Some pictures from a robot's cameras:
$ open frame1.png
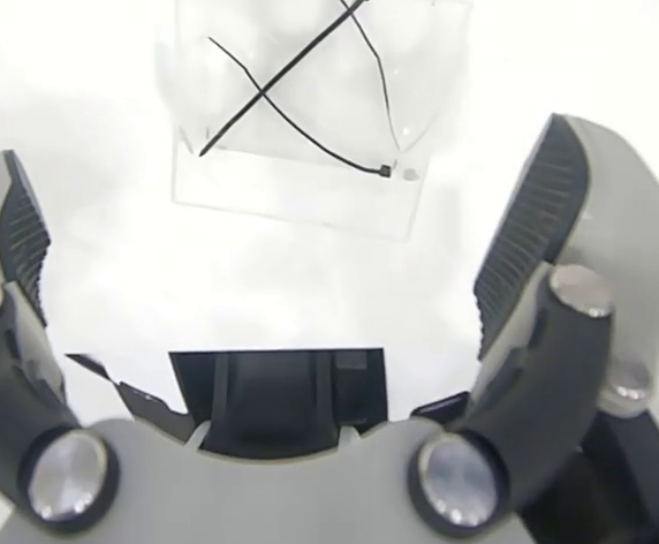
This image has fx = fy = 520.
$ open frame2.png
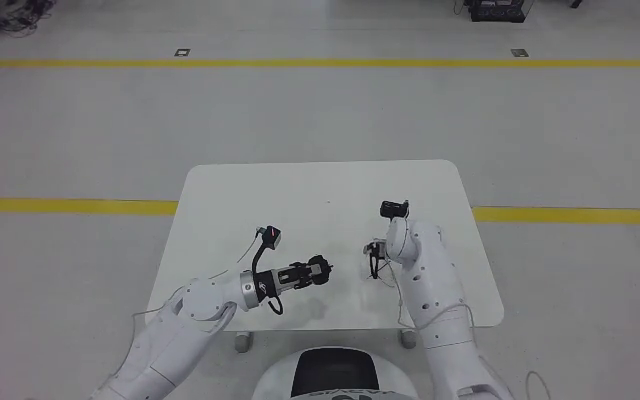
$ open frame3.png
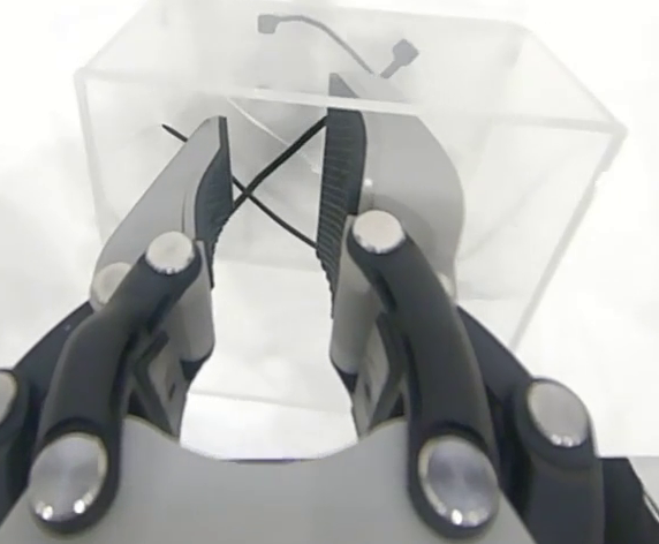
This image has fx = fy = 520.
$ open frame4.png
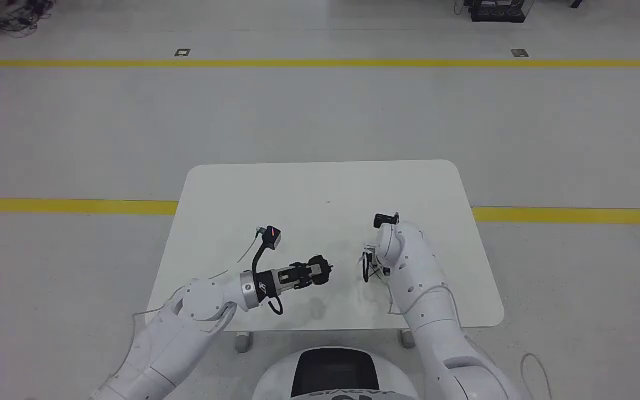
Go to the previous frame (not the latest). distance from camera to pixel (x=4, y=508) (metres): 0.069
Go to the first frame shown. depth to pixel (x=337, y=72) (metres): 0.203
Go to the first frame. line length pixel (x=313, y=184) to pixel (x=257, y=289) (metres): 0.074
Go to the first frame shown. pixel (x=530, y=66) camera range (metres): 0.200
